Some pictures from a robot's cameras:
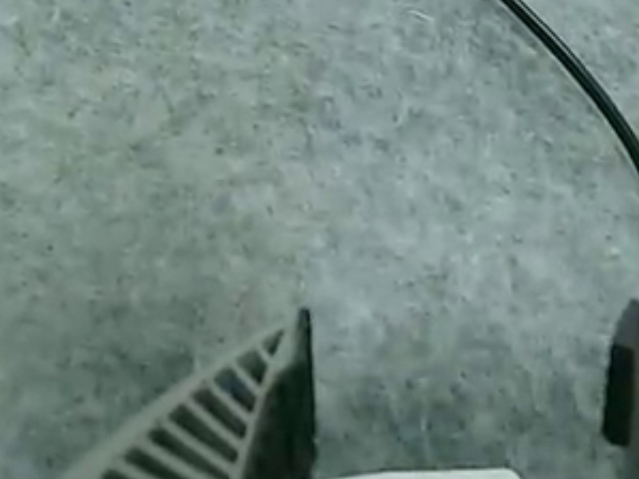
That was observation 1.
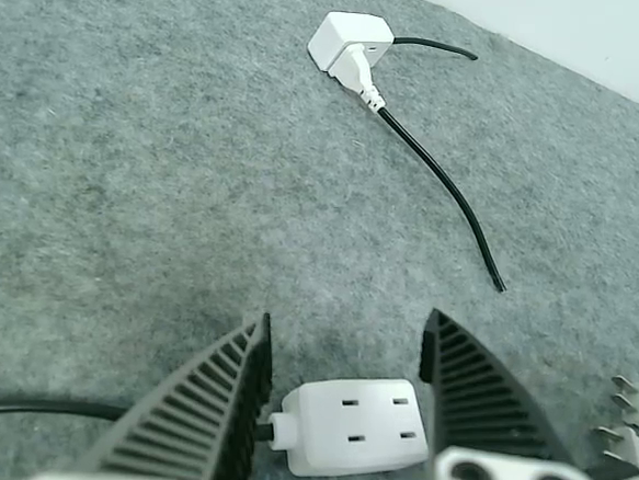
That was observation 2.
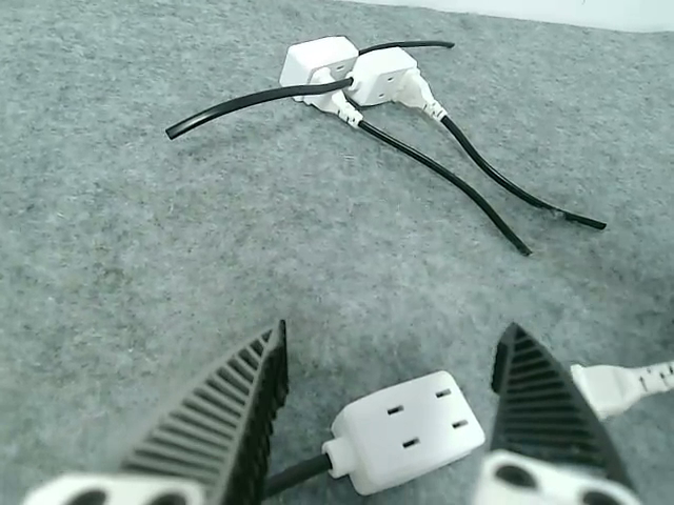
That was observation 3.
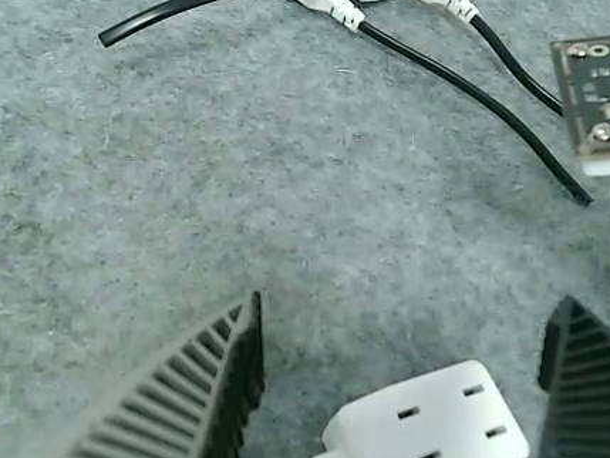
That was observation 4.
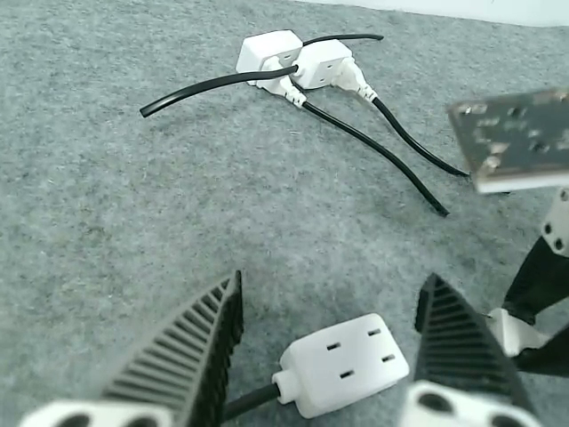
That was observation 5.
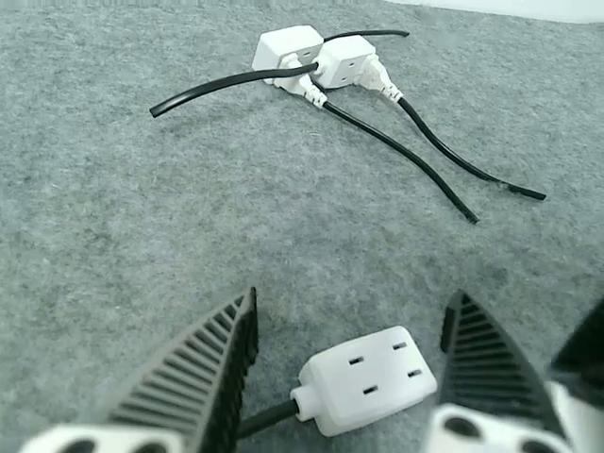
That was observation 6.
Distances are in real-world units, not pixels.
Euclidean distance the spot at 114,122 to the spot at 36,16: 12.1 centimetres
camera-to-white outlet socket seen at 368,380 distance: 16.6 centimetres
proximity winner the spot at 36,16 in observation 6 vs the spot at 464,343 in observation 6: the spot at 464,343 in observation 6
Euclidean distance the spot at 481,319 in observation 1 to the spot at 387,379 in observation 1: 3.5 centimetres
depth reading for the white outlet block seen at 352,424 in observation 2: 16.9 centimetres
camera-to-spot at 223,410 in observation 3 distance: 8.7 centimetres
